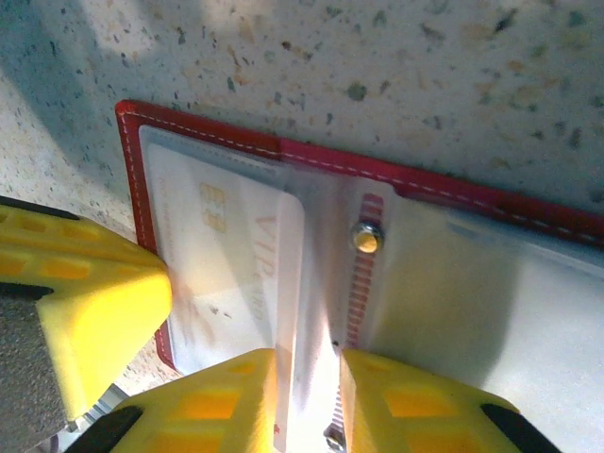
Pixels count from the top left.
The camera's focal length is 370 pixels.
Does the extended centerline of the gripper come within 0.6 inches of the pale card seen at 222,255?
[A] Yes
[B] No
[B]
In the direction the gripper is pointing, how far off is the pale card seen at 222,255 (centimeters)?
1.9 centimeters
